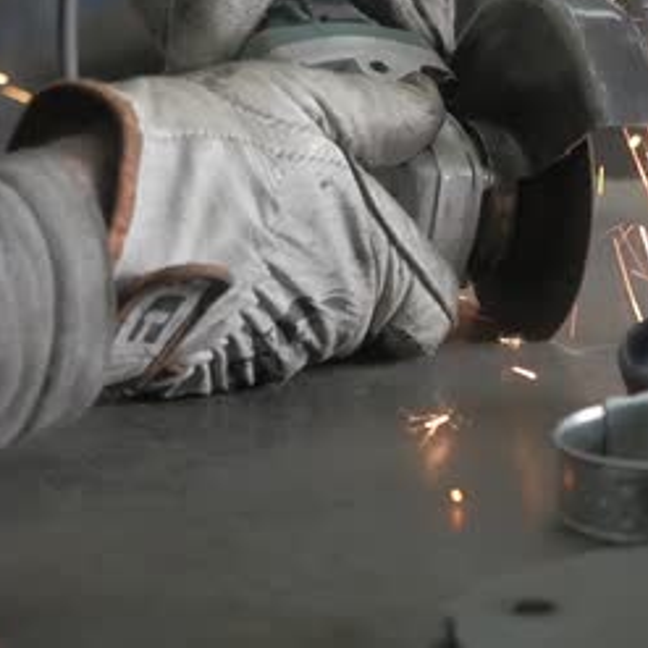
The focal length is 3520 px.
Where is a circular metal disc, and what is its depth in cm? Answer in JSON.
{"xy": [541, 250], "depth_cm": 134.2}
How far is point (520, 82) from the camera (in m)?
1.33
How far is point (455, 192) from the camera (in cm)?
131.6
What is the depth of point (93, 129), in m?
1.20
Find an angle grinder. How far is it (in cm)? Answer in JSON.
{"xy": [486, 93], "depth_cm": 134.9}
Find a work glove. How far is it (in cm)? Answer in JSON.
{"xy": [255, 219], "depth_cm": 123.0}
